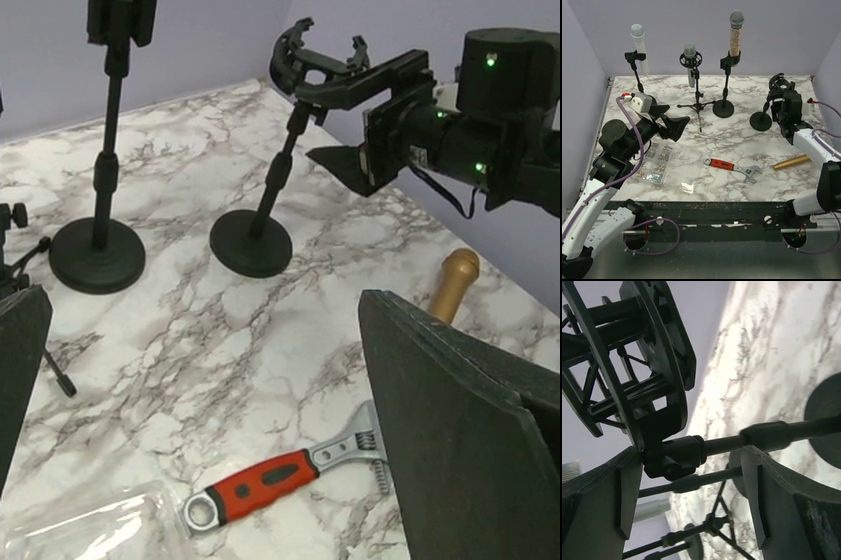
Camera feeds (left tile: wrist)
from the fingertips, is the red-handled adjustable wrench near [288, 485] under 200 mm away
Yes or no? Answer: No.
